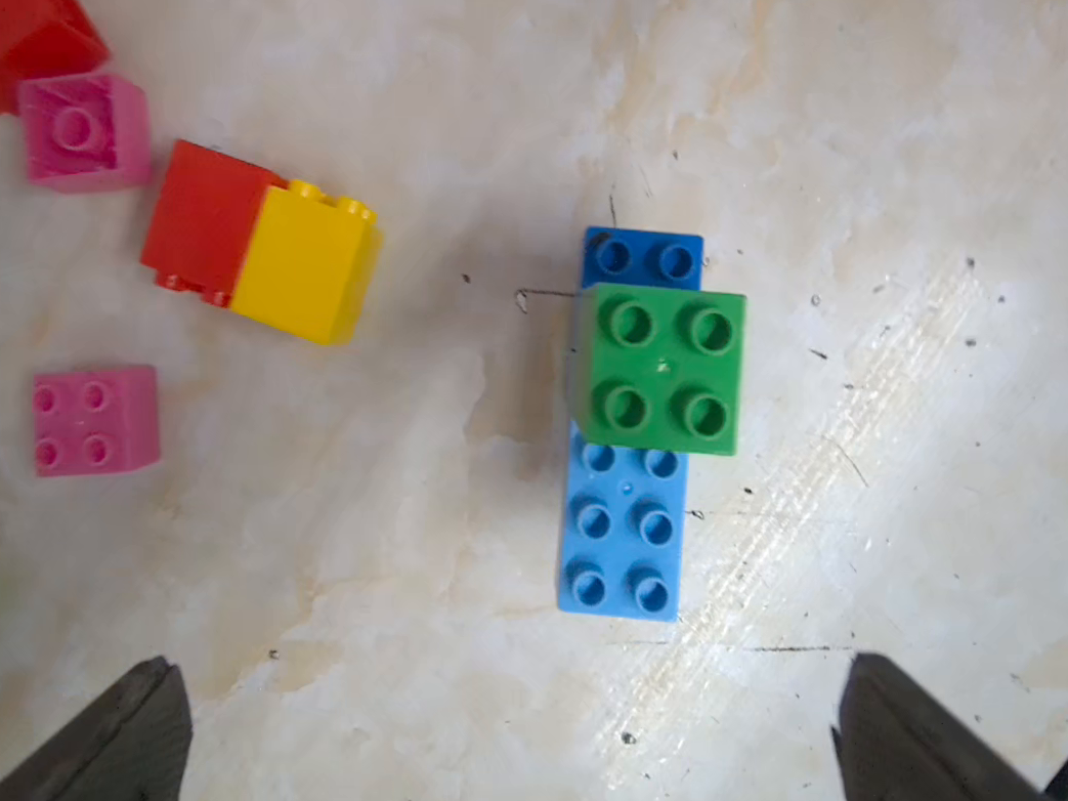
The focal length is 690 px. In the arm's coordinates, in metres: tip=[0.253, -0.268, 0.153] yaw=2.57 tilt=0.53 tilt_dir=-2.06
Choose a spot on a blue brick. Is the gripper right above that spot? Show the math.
Blue brick: pixel (618, 572)
Spot straight below the gripper: (519, 494)
Error right in the picture ≈ 0.026 m
Error up in the picture ≈ -0.008 m
Picture right, in the arm's axes = (cos(yaw), sin(yaw)) = (cos(2.57), sin(2.57)) = (-0.841, 0.541)
Picture up, in the arm's axes = (-sin(yaw), cos(yaw)) = (-0.541, -0.841)
Move = error right × picture right + error up × picture up = 0.026 × (-0.841, 0.541) + (-0.008) × (-0.541, -0.841) = (-0.018, 0.021) m
Goal = tip + move = (0.253, -0.268) + (-0.018, 0.021) = (0.235, -0.247) m
Length of the move = √((-0.018)² + 0.021²) = 0.028 m
Lined up (within 0.02 m)? 0.028 ≥ 0.02, so no
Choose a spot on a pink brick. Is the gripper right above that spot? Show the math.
Pink brick: pixel (99, 405)
Spot straight below the gripper: (519, 494)
Error right in the picture ≈ -0.133 m
Error up in the picture ≈ 0.031 m
Picture right, in the arm's axes = (cos(yaw), sin(yaw)) = (cos(2.57), sin(2.57)) = (-0.841, 0.541)
Picture up, in the arm's axes = (-sin(yaw), cos(yaw)) = (-0.541, -0.841)
Move = error right × picture right + error up × picture up = -0.133 × (-0.841, 0.541) + 0.031 × (-0.541, -0.841) = (0.095, -0.098) m
Goal = tip + move = (0.253, -0.268) + (0.095, -0.098) = (0.348, -0.366) m
Length of the move = √(0.095² + (-0.098)²) = 0.136 m
Lined up (within 0.02 m)? 0.136 ≥ 0.02, so no
